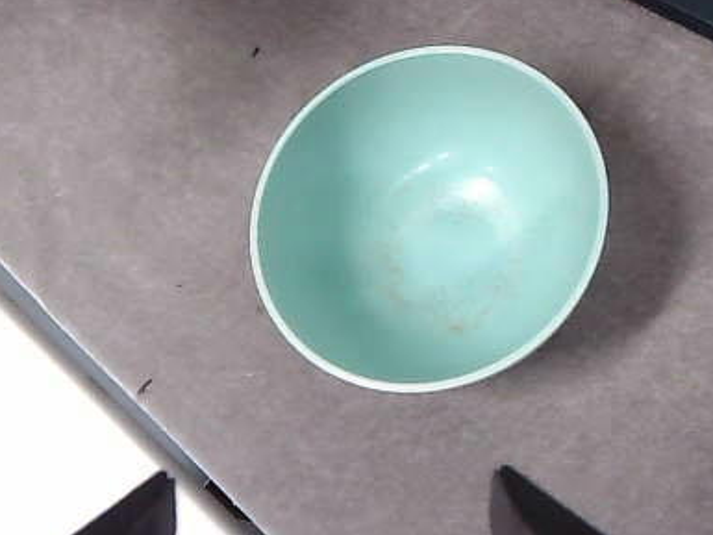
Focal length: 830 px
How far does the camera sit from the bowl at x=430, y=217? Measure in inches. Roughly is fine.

Approx. 13 in

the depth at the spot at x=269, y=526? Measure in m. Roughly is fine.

Approx. 0.32 m

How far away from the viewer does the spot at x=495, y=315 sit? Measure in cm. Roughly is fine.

Approx. 31 cm

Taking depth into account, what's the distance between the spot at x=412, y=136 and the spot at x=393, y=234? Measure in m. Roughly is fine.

Approx. 0.04 m

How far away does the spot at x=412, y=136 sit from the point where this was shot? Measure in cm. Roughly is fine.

Approx. 32 cm

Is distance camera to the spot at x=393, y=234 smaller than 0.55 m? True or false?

True

